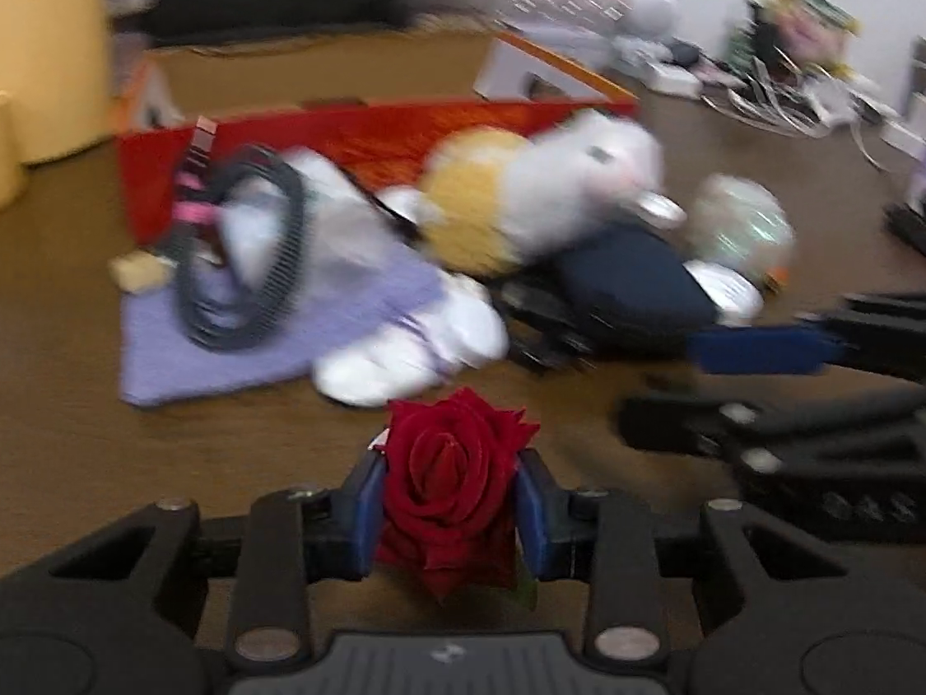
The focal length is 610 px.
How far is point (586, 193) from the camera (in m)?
0.252
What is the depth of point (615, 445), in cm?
23.0
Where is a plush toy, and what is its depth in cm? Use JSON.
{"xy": [505, 199], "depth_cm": 27.1}
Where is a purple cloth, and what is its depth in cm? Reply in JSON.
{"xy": [167, 366], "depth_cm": 23.8}
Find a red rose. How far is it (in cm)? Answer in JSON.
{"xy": [450, 455], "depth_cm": 14.3}
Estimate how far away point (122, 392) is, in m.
0.232
